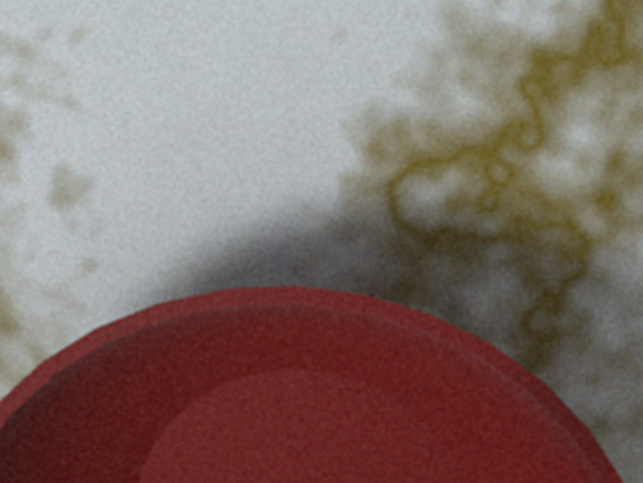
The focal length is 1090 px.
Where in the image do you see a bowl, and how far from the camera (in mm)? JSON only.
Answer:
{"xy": [217, 480], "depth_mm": 230}

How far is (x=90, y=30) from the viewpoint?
20.5 centimetres

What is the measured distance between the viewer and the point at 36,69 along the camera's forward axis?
208 millimetres

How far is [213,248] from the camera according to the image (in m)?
0.22

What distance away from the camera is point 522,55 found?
20.2 centimetres
